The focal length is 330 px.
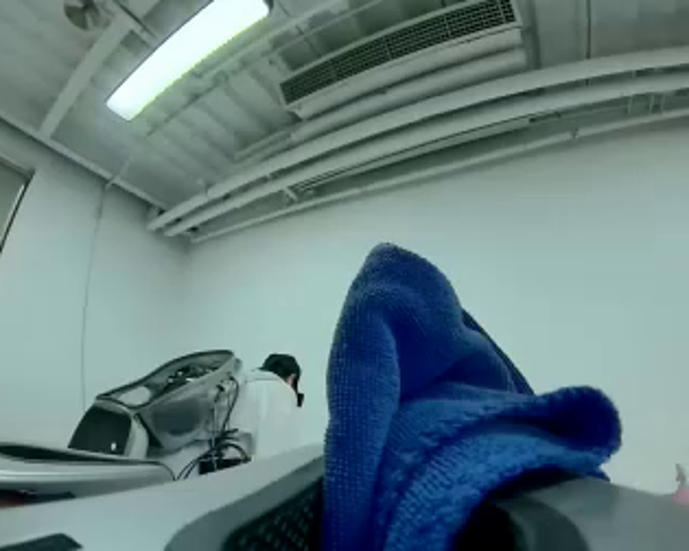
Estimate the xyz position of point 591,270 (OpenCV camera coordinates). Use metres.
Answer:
(1.285, -0.030, 1.447)

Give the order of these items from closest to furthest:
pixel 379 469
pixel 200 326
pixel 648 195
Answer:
pixel 379 469 → pixel 648 195 → pixel 200 326

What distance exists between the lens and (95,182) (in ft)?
8.892

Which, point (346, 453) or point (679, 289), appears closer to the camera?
point (346, 453)

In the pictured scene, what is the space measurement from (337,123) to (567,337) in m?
1.804

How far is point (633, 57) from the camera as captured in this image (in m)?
1.121

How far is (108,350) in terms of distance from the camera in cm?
263.0

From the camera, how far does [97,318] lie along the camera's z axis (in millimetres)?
2601

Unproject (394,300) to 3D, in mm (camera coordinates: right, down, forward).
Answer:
(15, 7, 94)

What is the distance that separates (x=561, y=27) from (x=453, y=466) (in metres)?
2.330

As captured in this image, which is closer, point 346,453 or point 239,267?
point 346,453

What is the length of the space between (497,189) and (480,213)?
0.656 feet

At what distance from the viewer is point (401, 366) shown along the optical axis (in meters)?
0.093

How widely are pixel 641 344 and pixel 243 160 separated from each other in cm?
299.7

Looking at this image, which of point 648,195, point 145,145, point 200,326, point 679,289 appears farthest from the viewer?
point 200,326

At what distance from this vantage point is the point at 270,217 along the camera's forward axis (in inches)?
111.62

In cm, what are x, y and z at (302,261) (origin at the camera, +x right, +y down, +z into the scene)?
(-32.4, -11.0, 255.8)

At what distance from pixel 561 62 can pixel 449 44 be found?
89.2 cm

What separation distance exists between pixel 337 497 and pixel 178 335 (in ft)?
11.673

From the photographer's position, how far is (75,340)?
2.398 metres

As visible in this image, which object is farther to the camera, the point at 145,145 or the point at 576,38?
the point at 145,145

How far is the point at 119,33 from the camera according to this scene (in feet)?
4.878

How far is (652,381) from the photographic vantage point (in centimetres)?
111.4
